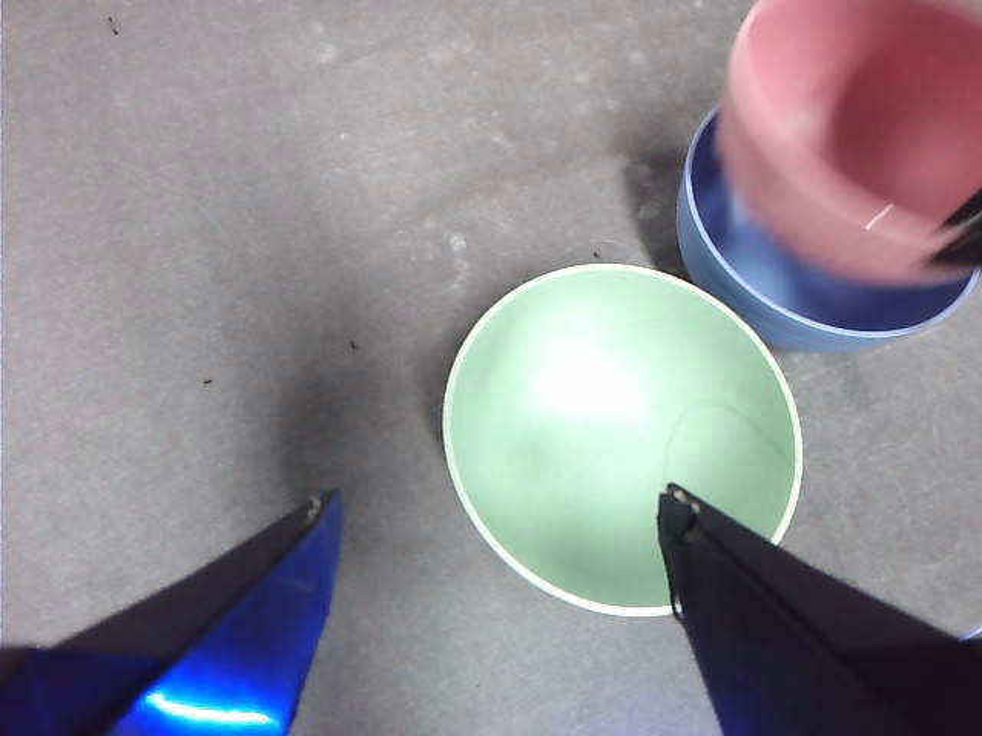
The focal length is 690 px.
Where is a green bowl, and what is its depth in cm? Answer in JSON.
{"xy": [622, 437], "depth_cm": 35.6}
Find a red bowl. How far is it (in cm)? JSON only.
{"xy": [844, 131], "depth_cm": 37.2}
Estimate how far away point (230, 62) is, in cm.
43.7
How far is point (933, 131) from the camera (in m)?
0.350
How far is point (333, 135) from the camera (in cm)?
42.3
